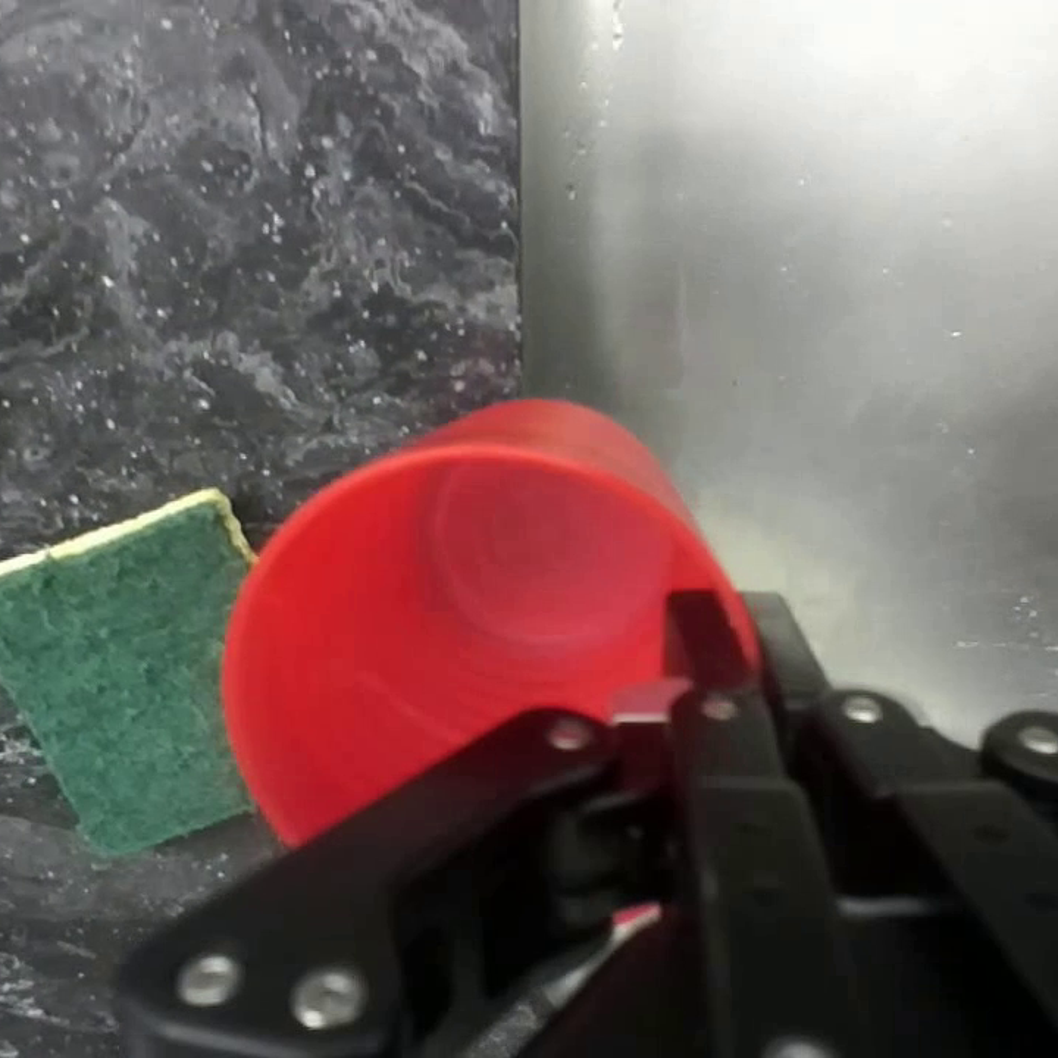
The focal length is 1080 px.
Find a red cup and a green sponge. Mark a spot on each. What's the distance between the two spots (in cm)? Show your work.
Red cup: at (484, 587), depth ≈ 23.4 cm
Green sponge: at (116, 676), depth ≈ 26.4 cm
Gap across the image ≈ 9.4 cm
Depth gap = 26.4 - 23.4 = 3.0 cm
Distance = √(gap across the image² + depth gap²) = √(9.4² + 3.0²) = 9.9 cm
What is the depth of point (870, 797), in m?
0.110
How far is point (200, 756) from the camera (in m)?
0.270
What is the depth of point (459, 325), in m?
0.245
